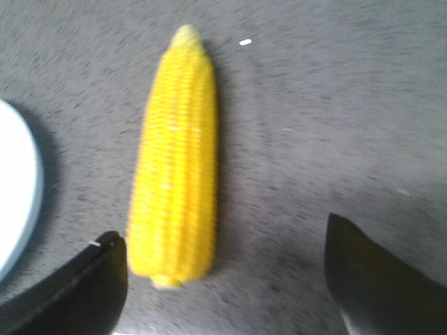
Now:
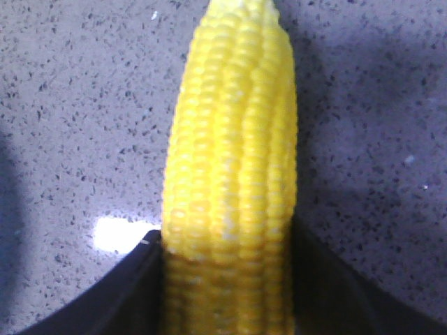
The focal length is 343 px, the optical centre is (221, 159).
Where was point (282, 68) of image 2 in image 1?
[198, 66]
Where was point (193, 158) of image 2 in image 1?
[154, 100]
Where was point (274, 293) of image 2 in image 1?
on the gripper
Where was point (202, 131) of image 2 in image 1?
[159, 89]
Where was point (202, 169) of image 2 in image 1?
[159, 103]
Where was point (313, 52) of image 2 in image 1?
[224, 73]
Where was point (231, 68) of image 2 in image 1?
[173, 64]
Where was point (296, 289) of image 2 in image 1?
on the gripper
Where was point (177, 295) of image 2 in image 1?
on the gripper
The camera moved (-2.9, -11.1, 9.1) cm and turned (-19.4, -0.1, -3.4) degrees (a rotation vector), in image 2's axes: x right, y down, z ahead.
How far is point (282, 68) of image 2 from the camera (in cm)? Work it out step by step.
In image 1: (198, 66)
Lens distortion: small
Corrected for the turn = (198, 66) rotated by (19.4, 0.1, 3.4) degrees = (205, -79)
Shift in y = -79 − 68 = -147 px
Pixels from centre = -79 − 159 = -238 px
Depth = (focal length × move down − pixels from centre × move ahead) / shift = (343 × (-11.1) − (-238) × 9.1) / (-147) = (-3807.3 − (-2165.8)) / (-147) = -1641.5 / (-147) = 11.2 cm
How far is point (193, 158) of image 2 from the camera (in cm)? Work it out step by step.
In image 1: (154, 100)
Lens distortion: small
Corrected for the turn = (154, 100) rotated by (19.4, 0.1, 3.4) degrees = (154, -37)
Shift in y = -37 − 158 = -195 px
Pixels from centre = -37 − 159 = -196 px
Depth = (focal length × move down − pixels from centre × move ahead) / shift = (343 × (-11.1) − (-196) × 9.1) / (-195) = (-3807.3 − (-1783.6)) / (-195) = -2023.7 / (-195) = 10.4 cm
